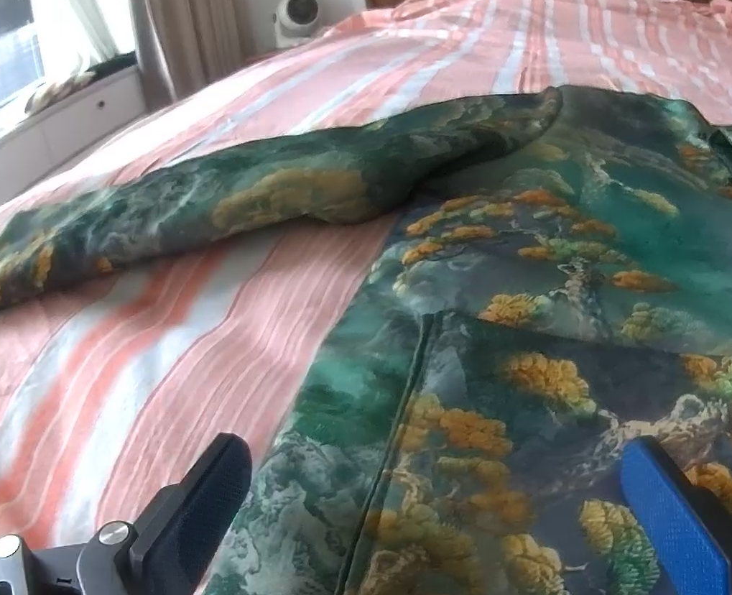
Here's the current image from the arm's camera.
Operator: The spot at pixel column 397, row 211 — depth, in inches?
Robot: 10.5
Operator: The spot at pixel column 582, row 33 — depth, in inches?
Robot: 40.7
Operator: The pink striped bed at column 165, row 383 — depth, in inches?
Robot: 7.5
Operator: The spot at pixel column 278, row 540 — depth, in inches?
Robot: 4.3
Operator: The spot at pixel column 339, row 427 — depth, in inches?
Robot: 5.3
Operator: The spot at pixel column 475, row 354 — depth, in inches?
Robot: 5.8
